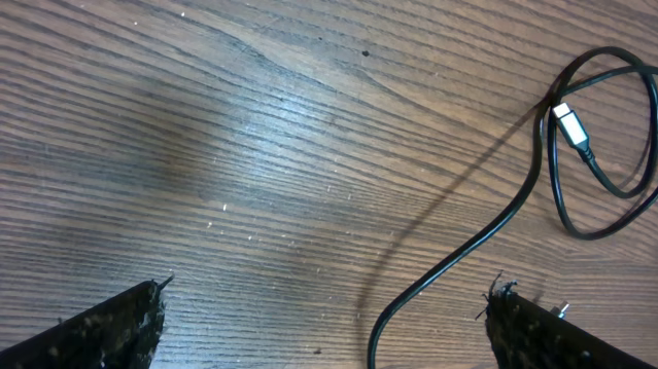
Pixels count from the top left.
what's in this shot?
A black cable with a silver metal connector lies partly coiled on a dark brown wood-grain surface, with two dark, frayed-looking gripper tips at the bottom corners.
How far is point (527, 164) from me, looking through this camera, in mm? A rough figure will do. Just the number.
227
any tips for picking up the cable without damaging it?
Grip gently, avoid sharp bends
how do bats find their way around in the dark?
Most bats use echolocation, making calls and listening for the echoes.
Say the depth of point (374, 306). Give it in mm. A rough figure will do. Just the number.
195
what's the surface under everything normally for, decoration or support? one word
Support
